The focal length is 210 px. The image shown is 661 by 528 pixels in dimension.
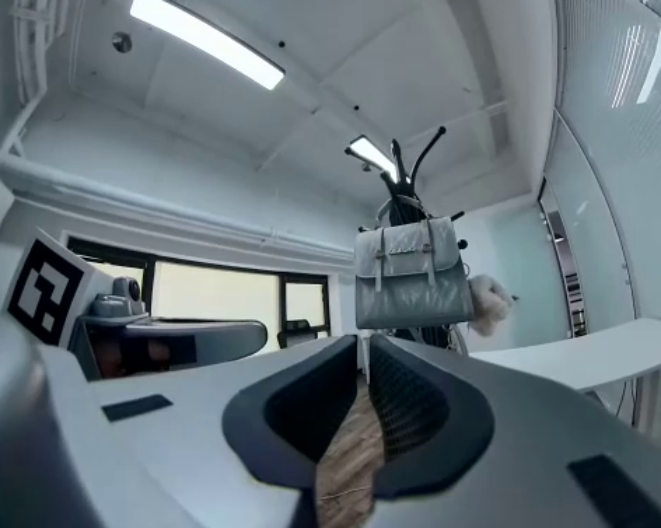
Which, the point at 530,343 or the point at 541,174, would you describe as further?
the point at 530,343

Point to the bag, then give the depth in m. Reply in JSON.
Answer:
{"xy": [412, 276], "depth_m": 0.333}

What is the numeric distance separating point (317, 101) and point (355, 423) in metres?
3.630

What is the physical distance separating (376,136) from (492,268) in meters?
2.482

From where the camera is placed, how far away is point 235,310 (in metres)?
2.604

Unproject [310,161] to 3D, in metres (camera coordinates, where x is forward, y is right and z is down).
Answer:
(2.769, -0.313, -1.420)

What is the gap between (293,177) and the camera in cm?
292.3

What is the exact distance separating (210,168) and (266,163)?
27.25 inches

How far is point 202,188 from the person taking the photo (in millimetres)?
2089

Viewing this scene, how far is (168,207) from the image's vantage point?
1.560 metres

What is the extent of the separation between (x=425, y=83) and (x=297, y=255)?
2591 millimetres

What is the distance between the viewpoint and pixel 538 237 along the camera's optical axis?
6.814 feet

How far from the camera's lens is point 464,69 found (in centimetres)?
132.1

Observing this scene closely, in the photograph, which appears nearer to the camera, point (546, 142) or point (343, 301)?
point (546, 142)

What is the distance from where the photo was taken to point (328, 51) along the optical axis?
1393mm

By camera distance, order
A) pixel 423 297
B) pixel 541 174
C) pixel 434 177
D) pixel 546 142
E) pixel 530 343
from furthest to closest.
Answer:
pixel 434 177 → pixel 530 343 → pixel 541 174 → pixel 546 142 → pixel 423 297

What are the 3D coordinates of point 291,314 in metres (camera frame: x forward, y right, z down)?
(3.155, -0.574, 0.748)

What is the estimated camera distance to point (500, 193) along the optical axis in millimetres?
2491
